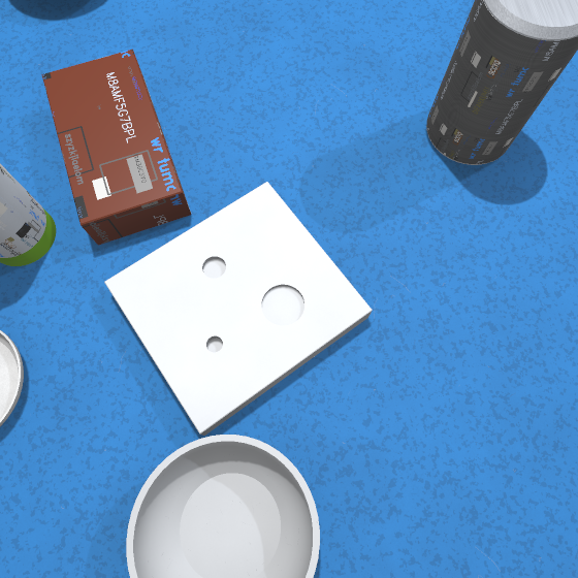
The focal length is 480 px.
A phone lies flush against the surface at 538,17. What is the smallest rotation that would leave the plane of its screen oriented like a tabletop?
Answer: 0°
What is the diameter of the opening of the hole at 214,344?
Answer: 10 millimetres
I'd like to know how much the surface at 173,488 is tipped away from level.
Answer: 50°
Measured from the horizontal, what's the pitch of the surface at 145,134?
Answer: 0°
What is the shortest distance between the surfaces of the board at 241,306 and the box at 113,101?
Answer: 18 millimetres
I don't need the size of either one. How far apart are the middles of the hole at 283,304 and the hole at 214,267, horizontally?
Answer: 53 millimetres
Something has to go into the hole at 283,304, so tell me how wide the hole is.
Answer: 28 millimetres
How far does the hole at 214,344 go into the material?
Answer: 6 millimetres
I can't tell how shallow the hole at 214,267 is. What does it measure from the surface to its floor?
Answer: 4 millimetres
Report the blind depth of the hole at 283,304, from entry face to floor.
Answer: 3 millimetres
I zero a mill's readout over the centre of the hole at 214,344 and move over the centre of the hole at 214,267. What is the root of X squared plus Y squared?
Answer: 52 millimetres
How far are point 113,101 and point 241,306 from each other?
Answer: 179 millimetres
